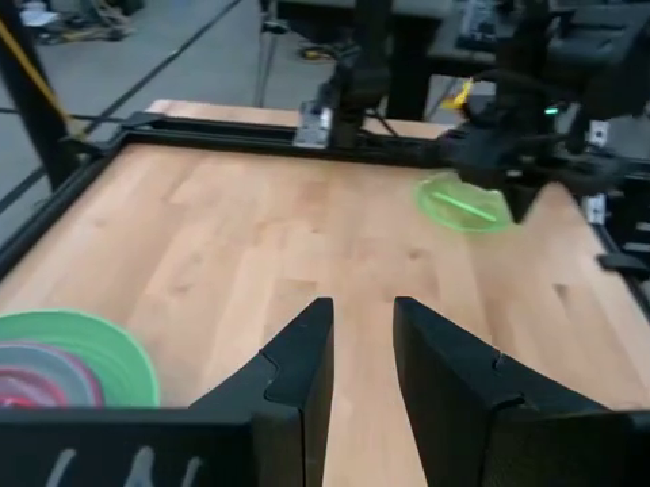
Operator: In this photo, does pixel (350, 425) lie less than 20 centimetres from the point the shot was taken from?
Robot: no
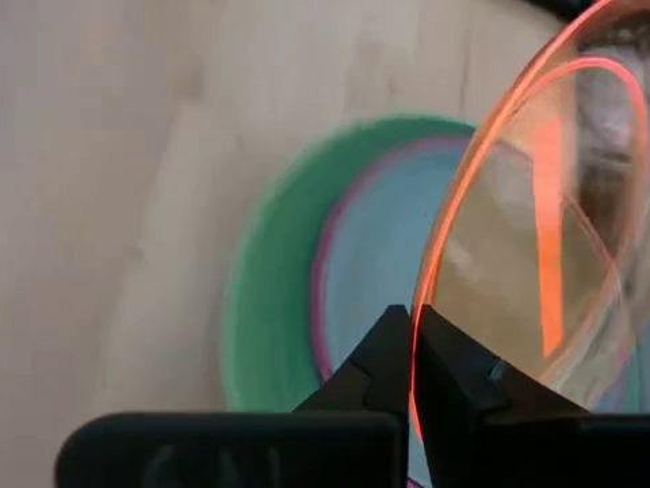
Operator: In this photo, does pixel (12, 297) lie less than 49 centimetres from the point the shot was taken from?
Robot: yes
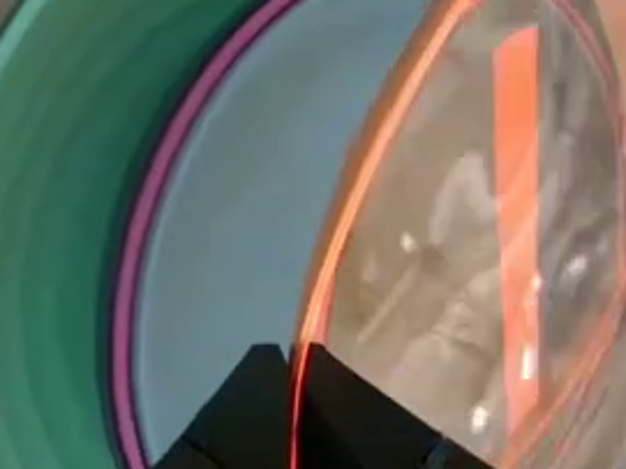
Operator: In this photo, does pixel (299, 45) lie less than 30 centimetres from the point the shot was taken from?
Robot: yes
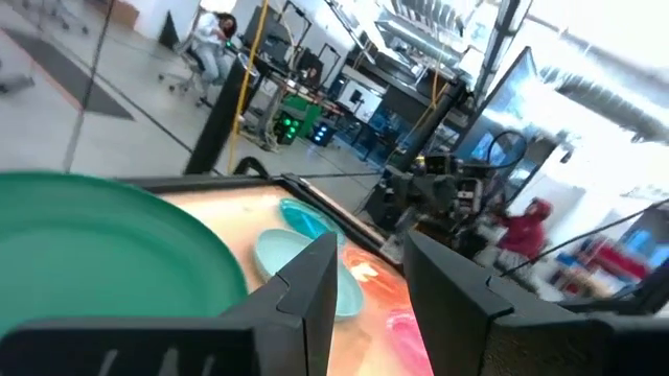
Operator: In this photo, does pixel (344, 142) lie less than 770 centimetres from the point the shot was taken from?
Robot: yes
